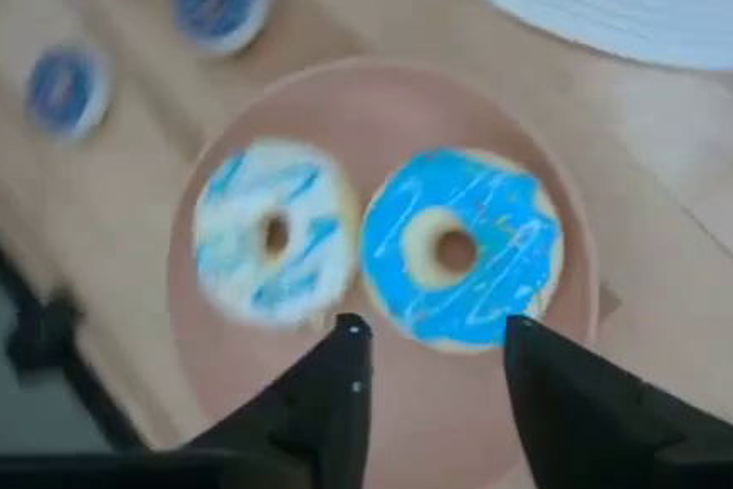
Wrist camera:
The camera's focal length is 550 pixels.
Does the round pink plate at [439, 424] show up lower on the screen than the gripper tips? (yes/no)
Yes.

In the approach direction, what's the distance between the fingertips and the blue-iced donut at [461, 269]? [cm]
9.8 cm ahead.

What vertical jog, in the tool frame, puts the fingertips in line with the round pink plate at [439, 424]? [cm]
The up/down move of the end effector in its own frame that lines it up with the round pink plate at [439, 424] is 9.9 cm down.

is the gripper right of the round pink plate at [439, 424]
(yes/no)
no

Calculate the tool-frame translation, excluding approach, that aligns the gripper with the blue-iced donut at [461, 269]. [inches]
To center the blue-iced donut at [461, 269] on the tool axis, the gripper moves 0.8 in right and 1.1 in down.

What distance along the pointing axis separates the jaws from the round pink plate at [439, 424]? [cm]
Roughly 9.6 cm ahead of the tips.

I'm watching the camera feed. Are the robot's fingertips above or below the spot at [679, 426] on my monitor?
The robot's fingertips appear above the spot at [679, 426] in the 2D image.

